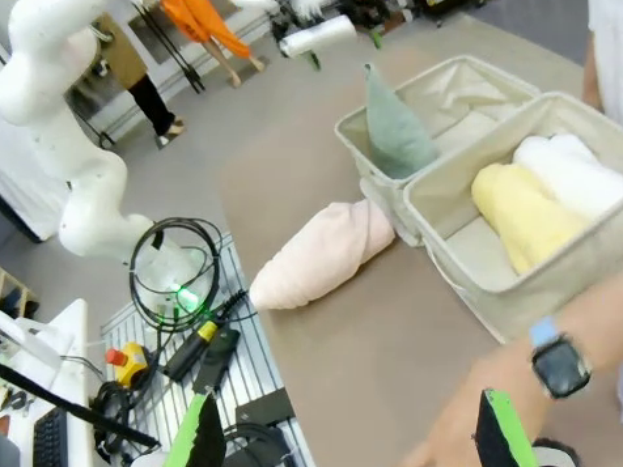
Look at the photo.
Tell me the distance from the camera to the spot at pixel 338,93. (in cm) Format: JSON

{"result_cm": 111.4}

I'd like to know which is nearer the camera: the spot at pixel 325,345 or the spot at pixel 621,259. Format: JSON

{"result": "spot at pixel 621,259"}

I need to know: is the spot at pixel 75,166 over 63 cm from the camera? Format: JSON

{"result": true}

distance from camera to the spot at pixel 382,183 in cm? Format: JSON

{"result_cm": 67.5}

